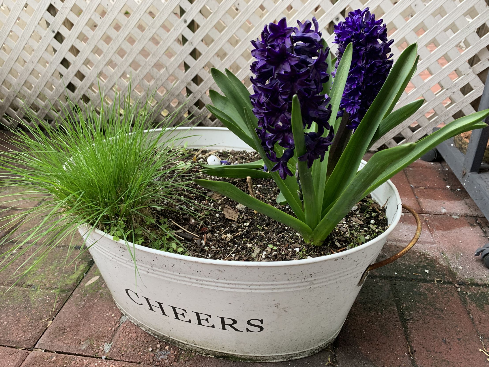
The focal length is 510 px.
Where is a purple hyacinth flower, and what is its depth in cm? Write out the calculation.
Location: (288, 81)
Opposite edges: (283, 18), (291, 175)
Span in pixels = sqrt((291 - 283)^2 + (175 - 18)^2) = 157 px
True span: about 17.1 cm
Distance from the camera = focal length * true span / span in pixels = 510 * 17.1 / 157 = 55.5 cm
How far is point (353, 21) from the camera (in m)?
0.622
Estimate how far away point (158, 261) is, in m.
0.644
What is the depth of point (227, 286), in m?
0.641
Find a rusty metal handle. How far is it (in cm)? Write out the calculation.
Location: (400, 252)
Opposite edges: (359, 285), (420, 218)
Span in pixels = sqrt((420 - 359)^2 + (285 - 218)^2) = 91 px
True span: about 12.2 cm
Distance from the camera = focal length * true span / span in pixels = 510 * 12.2 / 91 = 68.4 cm
